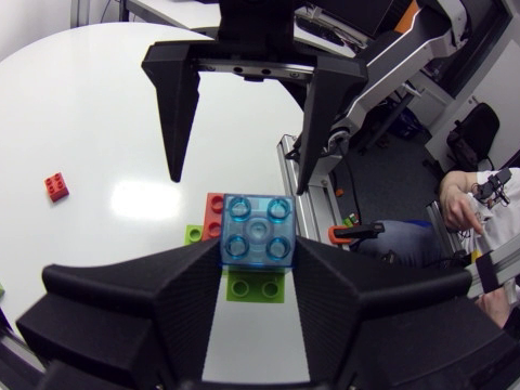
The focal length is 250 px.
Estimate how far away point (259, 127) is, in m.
0.523
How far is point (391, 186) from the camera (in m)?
1.818
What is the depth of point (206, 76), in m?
0.579
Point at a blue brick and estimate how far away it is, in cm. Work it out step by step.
Position in the image: (257, 230)
Edges: (221, 230), (295, 232)
Span in the image = √((295 − 221)² + (232 − 230)²) = 74 px
Real span ≈ 3.0 cm
Distance from the camera = focal length × real span ÷ span in the image = 250 × 3.0 ÷ 74 = 10.1 cm
